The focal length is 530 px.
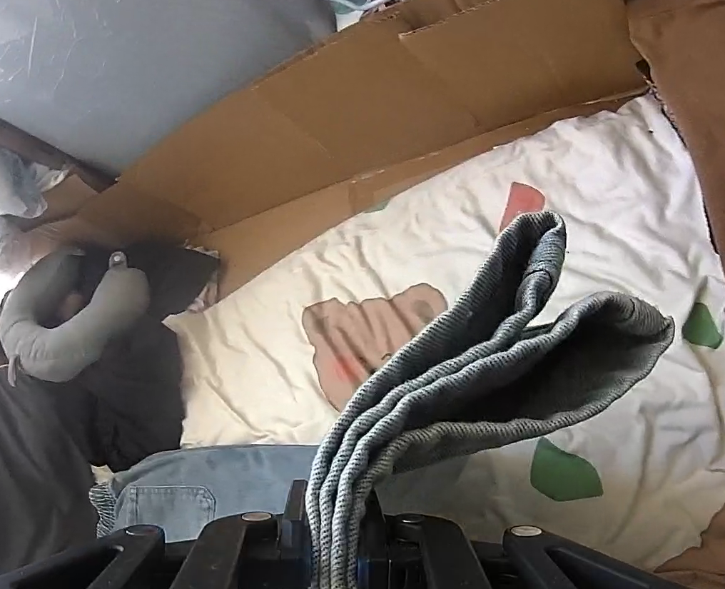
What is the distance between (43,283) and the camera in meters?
0.847

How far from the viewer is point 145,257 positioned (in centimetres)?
89.6

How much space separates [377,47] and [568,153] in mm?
241

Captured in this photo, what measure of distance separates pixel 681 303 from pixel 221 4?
1.938 ft

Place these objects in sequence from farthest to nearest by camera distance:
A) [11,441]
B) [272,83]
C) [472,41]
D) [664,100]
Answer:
[11,441] > [272,83] > [472,41] > [664,100]

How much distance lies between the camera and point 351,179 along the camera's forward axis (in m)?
0.771

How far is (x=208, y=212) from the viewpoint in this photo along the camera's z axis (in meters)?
0.874

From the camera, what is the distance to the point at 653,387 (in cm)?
44.0

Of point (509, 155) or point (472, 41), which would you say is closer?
point (472, 41)

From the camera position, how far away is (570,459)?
1.512 feet

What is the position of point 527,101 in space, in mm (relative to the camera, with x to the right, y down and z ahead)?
(197, -236, 594)

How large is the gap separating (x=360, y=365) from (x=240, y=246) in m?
0.349

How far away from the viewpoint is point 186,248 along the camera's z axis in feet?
2.961

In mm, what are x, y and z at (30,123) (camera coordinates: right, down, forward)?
(-496, -281, 674)

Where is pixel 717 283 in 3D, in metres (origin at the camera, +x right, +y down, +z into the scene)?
(0.342, -0.023, 0.435)

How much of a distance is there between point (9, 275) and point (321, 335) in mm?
643

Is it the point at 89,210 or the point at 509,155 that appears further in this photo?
the point at 89,210

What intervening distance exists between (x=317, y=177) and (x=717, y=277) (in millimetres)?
547

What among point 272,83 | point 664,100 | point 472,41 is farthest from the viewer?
point 272,83

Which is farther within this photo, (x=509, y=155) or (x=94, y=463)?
(x=94, y=463)

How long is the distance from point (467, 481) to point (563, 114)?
43.9cm

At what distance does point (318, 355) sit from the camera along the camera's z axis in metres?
0.670

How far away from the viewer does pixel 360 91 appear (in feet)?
1.995
